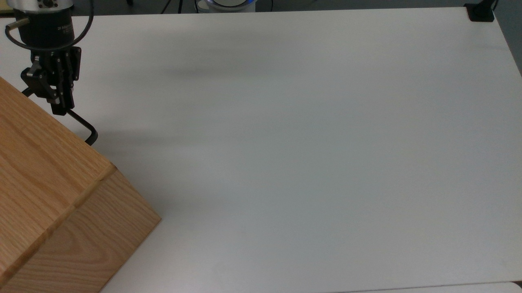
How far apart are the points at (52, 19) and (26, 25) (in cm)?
3.6
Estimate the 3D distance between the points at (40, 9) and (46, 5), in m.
0.012
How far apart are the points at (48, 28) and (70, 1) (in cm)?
5.1
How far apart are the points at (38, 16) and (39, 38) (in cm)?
4.5
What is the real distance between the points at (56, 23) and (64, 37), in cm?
2.4
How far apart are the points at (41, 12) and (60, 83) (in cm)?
11.5
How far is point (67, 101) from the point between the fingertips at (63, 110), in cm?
1.6
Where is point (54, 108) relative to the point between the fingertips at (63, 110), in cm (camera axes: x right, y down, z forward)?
0.0, 0.0, -2.8
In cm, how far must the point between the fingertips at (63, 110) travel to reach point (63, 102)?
3.1
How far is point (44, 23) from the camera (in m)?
0.522
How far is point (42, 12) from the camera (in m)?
0.519
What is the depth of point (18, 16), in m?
0.518
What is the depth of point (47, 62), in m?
0.559
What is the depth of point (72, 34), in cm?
56.8
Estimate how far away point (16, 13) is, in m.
0.525
